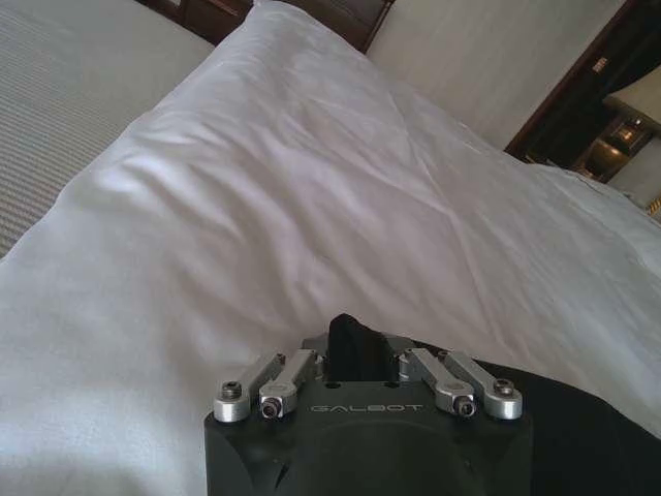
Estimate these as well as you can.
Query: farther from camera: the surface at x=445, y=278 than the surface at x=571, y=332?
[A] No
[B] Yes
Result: A
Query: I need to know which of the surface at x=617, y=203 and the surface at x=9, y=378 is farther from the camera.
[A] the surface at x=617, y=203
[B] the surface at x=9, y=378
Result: A
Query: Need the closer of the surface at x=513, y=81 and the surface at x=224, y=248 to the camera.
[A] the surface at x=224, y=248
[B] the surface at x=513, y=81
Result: A
